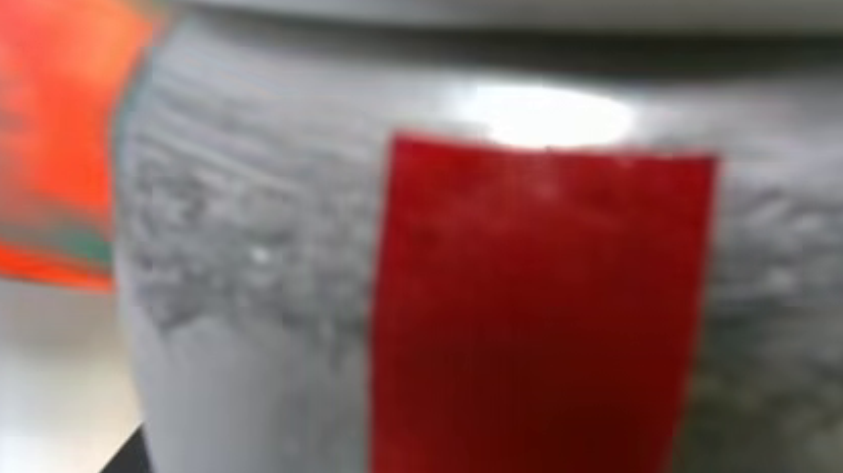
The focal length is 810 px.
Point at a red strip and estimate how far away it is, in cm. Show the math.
Position in the image: (541, 283)
Edge pixels: (373, 446), (662, 468)
Size in the image = sqrt((662 - 373)^2 + (468 - 446)^2) = 290 px
Actual size ≈ 2.4 cm
Distance = focal length * actual size / size in the image = 810 * 2.4 / 290 = 6.7 cm
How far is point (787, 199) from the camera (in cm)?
9.4
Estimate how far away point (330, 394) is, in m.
0.070
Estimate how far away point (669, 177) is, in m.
0.084
